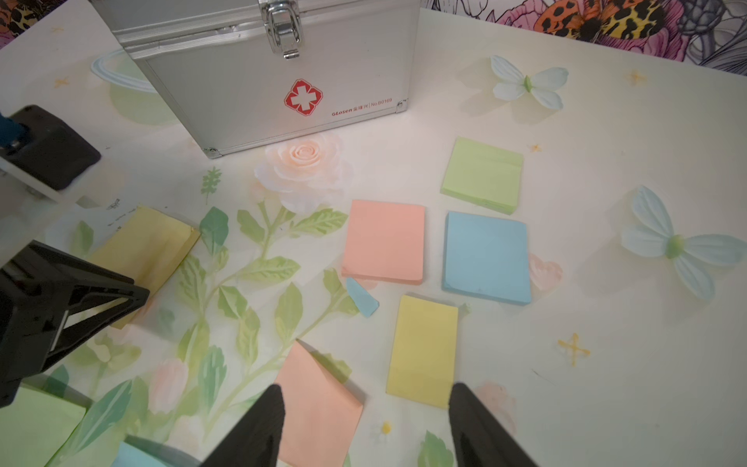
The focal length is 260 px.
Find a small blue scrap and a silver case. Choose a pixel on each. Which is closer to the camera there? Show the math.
Small blue scrap: at (367, 304), depth ~ 24.6 cm
Silver case: at (198, 44), depth ~ 21.9 cm
Compare the depths: 21.9 < 24.6
Answer: silver case
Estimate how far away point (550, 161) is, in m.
0.308
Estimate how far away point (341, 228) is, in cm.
27.7
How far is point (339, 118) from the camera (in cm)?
32.1
